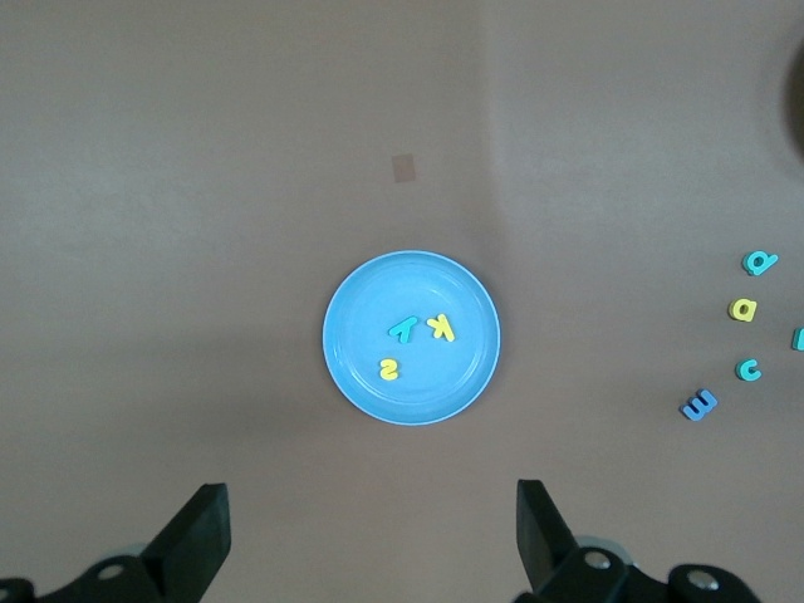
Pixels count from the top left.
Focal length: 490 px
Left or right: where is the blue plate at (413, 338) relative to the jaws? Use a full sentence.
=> From the hand's current position, the blue plate is to the right.
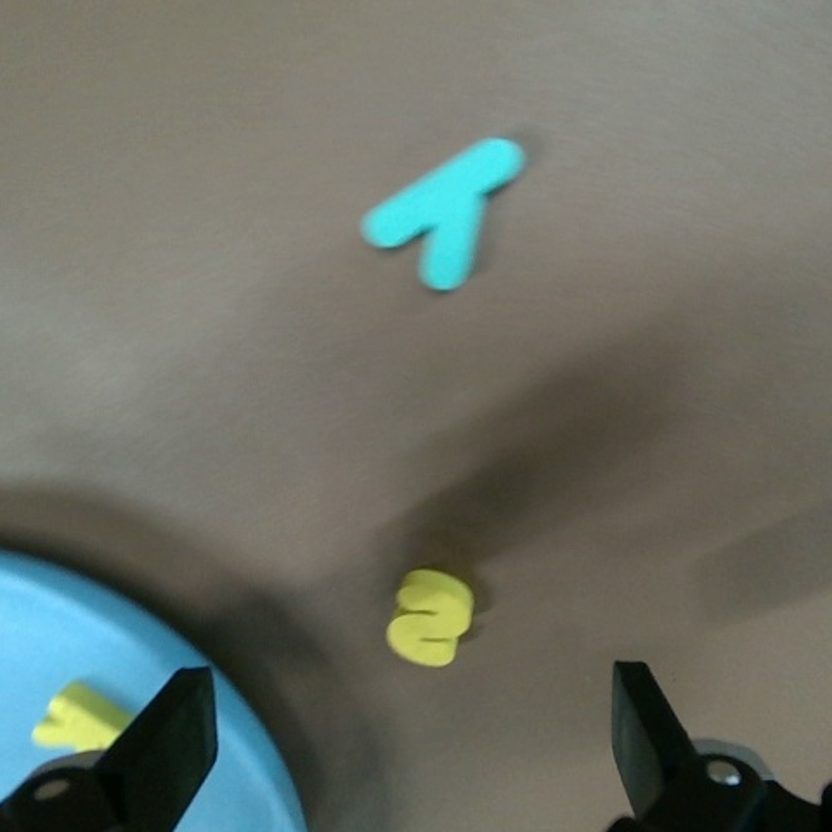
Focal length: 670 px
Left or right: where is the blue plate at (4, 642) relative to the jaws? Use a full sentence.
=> From the hand's current position, the blue plate at (4, 642) is to the left.
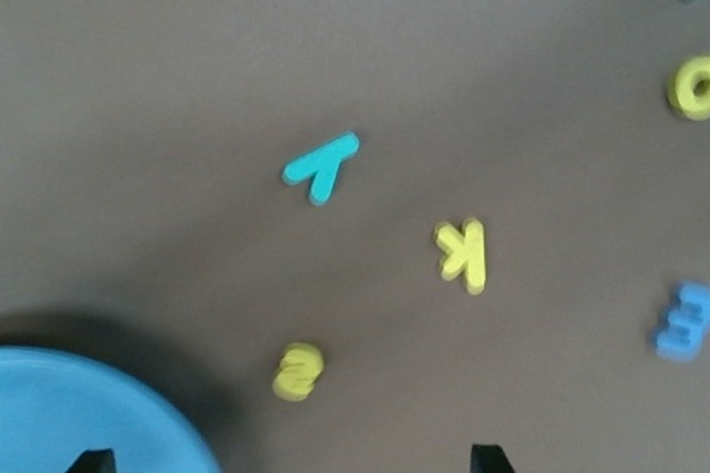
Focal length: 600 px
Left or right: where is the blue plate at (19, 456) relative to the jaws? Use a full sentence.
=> From the hand's current position, the blue plate at (19, 456) is to the left.
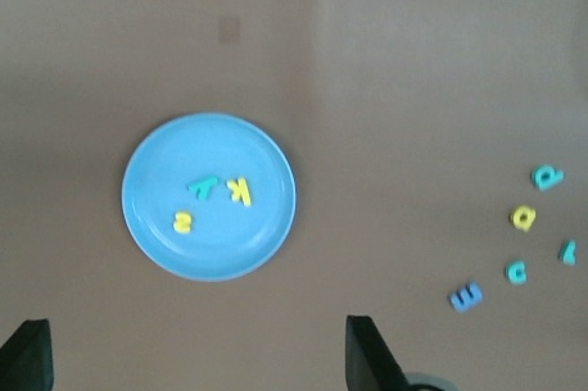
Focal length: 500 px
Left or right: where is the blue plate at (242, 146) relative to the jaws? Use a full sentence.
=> From the hand's current position, the blue plate is to the right.
